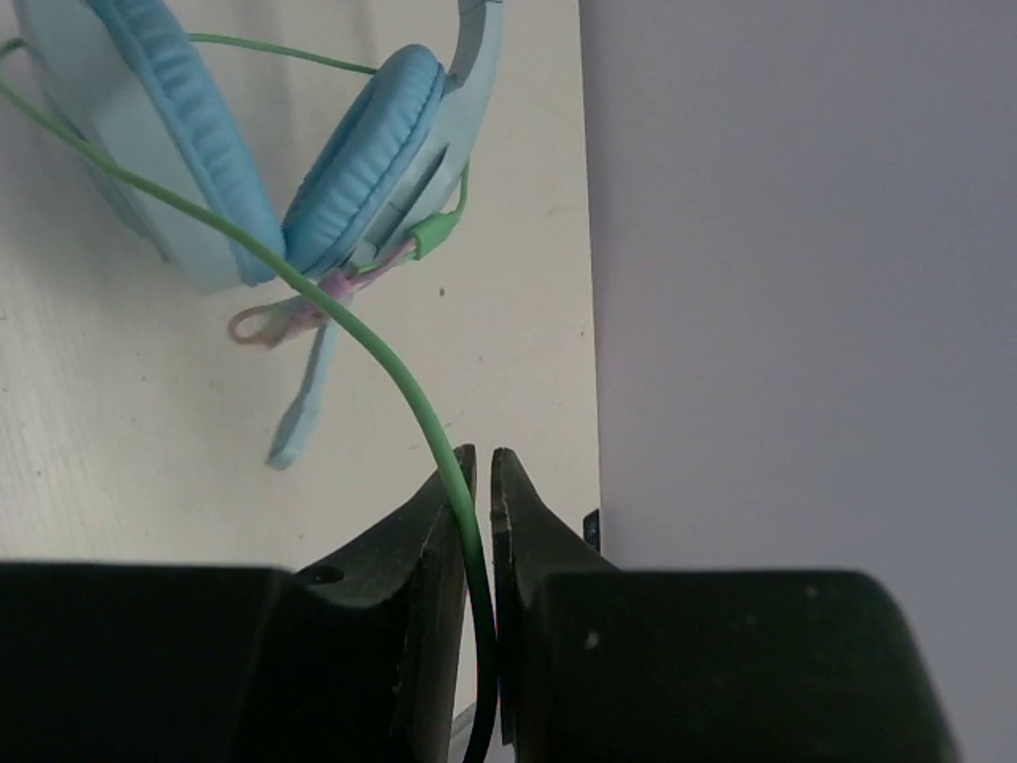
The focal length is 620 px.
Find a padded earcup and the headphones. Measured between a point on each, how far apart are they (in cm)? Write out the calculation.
Padded earcup: at (156, 48), depth ≈ 20.5 cm
Headphones: at (124, 78), depth ≈ 20.4 cm
Gap in the image plane ≈ 1.5 cm
Depth gap = 20.5 - 20.4 = 0.1 cm
Total distance = √(gap in the image plane² + depth gap²) = √(1.5² + 0.1²) = 1.5 cm
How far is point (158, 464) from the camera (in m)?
0.357
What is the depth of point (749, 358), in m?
0.580
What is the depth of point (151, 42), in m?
0.205
